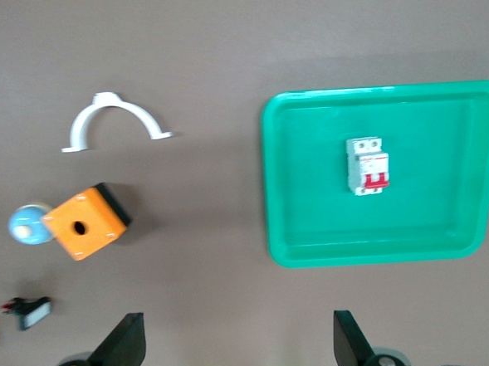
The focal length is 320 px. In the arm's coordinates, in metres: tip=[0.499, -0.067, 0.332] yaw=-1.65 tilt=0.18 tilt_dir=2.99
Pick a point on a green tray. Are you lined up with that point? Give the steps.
Green tray: at (439, 130)
Where the gripper would land: (253, 175)
Error right in the picture ≈ 0.274 m
Error up in the picture ≈ 0.063 m
Picture right, in the arm's axes = (cos(yaw), sin(yaw)) = (cos(-1.65), sin(-1.65)) = (-0.079, -0.997)
Picture up, in the arm's axes = (-sin(yaw), cos(yaw)) = (0.997, -0.079)
Move = error right × picture right + error up × picture up = 0.274 × (-0.079, -0.997) + 0.063 × (0.997, -0.079) = (0.041, -0.278) m
Goal = tip + move = (0.499, -0.067) + (0.041, -0.278) = (0.540, -0.345) m
Length of the move = √(0.041² + (-0.278)²) = 0.281 m
Lined up (within 0.02 m)? 0.281 ≥ 0.02, so no
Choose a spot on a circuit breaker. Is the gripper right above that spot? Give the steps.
Circuit breaker: at (368, 159)
Where the gripper would land: (253, 175)
Error right in the picture ≈ 0.154 m
Error up in the picture ≈ 0.030 m
Picture right, in the arm's axes = (cos(yaw), sin(yaw)) = (cos(-1.65), sin(-1.65)) = (-0.079, -0.997)
Picture up, in the arm's axes = (-sin(yaw), cos(yaw)) = (0.997, -0.079)
Move = error right × picture right + error up × picture up = 0.154 × (-0.079, -0.997) + 0.030 × (0.997, -0.079) = (0.018, -0.156) m
Goal = tip + move = (0.499, -0.067) + (0.018, -0.156) = (0.517, -0.223) m
Length of the move = √(0.018² + (-0.156)²) = 0.157 m
Lined up (within 0.02 m)? 0.157 ≥ 0.02, so no
